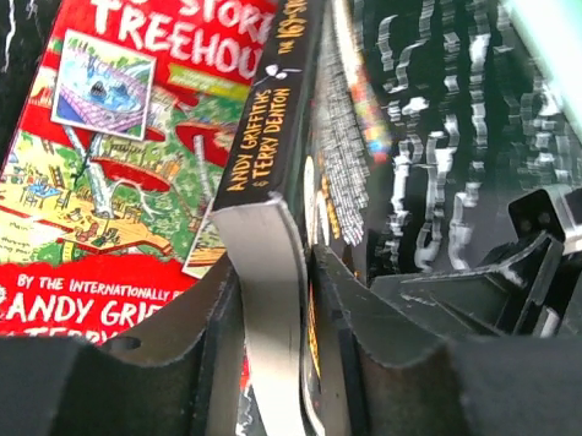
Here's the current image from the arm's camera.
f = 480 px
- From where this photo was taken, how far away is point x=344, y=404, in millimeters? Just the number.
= 67
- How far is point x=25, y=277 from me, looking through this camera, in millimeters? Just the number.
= 183
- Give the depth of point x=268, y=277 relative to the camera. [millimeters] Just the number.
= 116
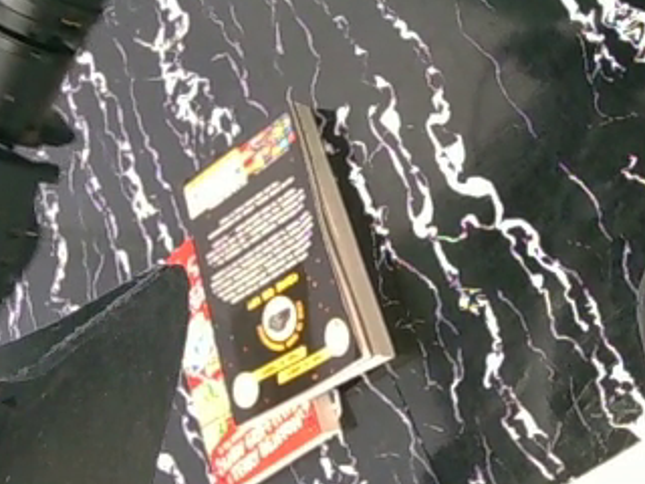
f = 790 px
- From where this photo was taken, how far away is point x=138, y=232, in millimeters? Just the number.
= 755
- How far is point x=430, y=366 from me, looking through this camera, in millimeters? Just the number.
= 496
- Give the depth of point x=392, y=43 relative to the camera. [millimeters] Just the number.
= 530
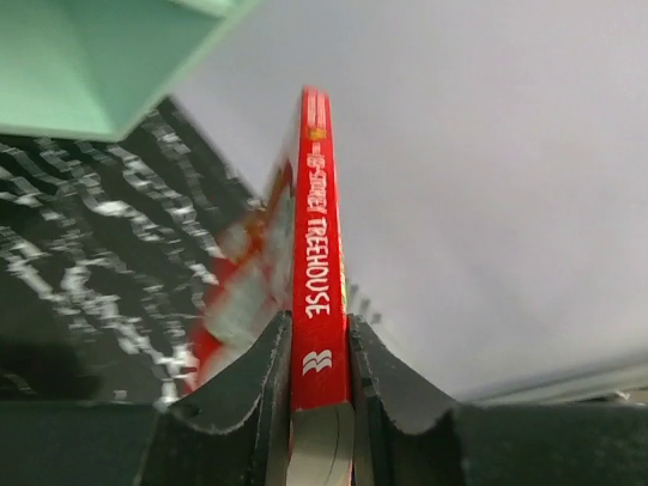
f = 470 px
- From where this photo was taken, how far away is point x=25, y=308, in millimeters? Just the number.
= 334
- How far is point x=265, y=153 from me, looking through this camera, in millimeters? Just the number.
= 584
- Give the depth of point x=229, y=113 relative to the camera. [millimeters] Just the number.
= 568
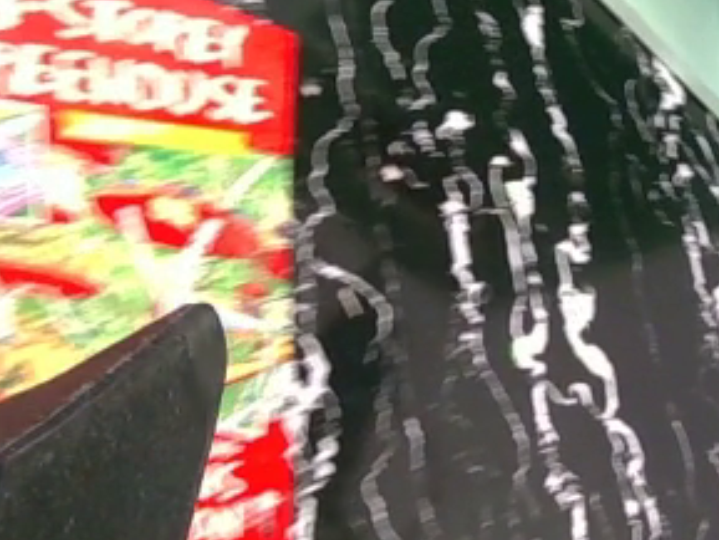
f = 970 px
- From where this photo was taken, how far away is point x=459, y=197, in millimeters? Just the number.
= 436
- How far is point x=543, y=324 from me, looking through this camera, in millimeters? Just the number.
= 445
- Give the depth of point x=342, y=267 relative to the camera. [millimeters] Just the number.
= 383
